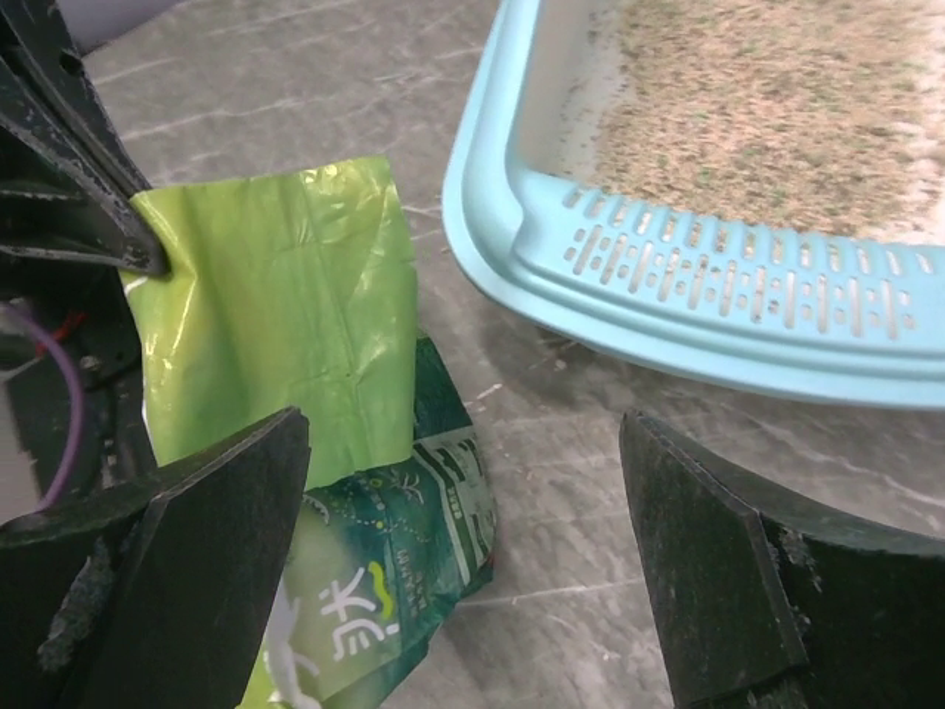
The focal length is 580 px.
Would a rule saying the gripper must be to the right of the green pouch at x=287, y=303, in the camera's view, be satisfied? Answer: yes
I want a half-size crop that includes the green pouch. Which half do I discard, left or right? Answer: right
